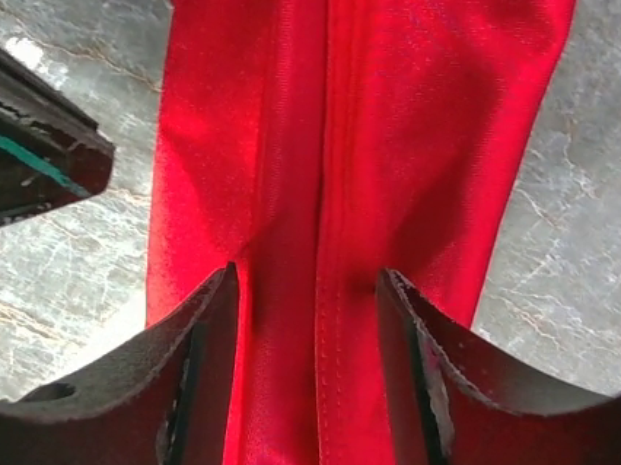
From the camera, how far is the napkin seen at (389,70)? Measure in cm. about 13.5 cm
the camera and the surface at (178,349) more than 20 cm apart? no
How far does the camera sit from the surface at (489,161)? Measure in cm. about 14.3 cm
